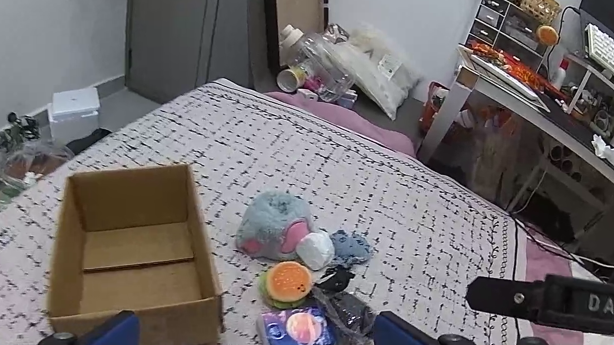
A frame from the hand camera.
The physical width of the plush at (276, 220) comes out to 3.0 in.
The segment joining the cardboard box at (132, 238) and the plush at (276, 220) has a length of 7.2 in.
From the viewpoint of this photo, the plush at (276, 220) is 17.1 in away.
